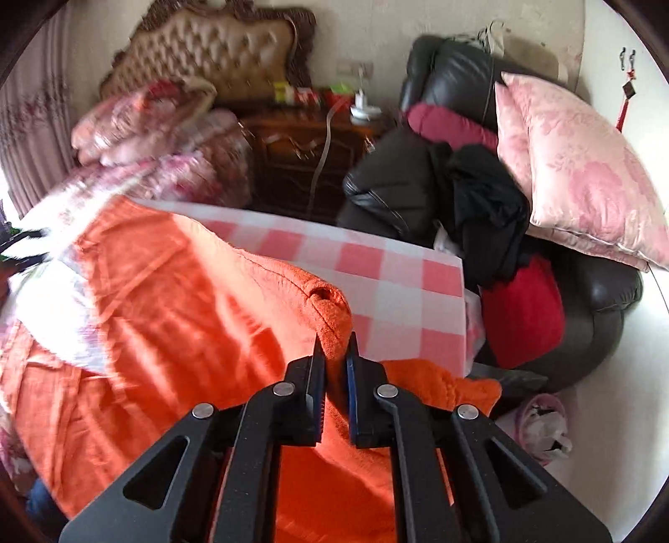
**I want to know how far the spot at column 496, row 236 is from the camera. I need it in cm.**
43.5 centimetres.

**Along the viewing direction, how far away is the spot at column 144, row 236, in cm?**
36.3 centimetres.

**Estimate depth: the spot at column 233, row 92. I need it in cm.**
106.4 centimetres.

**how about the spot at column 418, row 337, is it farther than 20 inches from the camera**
No.

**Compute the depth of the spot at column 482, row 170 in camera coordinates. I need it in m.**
0.469 metres.

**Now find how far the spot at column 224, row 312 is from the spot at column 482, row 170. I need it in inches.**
22.0 inches.

